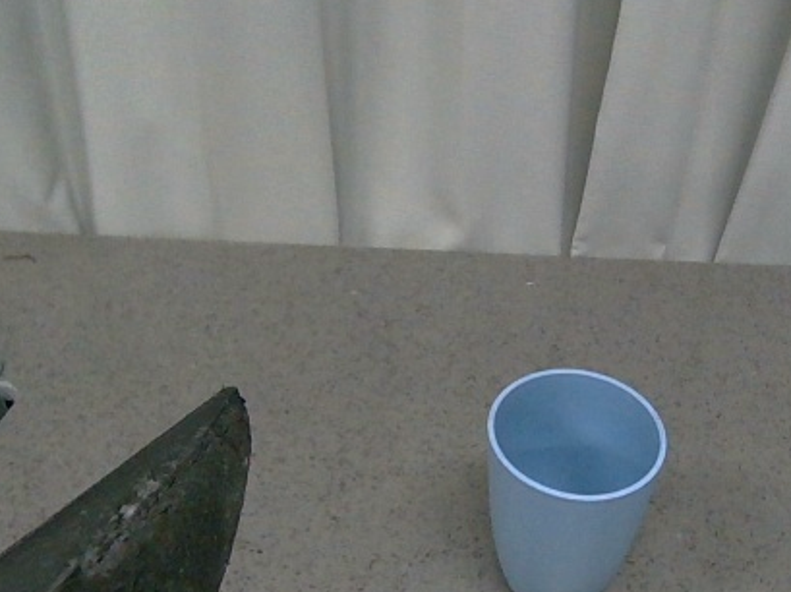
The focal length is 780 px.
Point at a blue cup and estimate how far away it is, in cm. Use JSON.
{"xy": [575, 438], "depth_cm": 39.1}
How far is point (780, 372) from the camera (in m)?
0.553
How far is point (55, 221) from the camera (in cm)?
66.0
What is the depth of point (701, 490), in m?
0.454
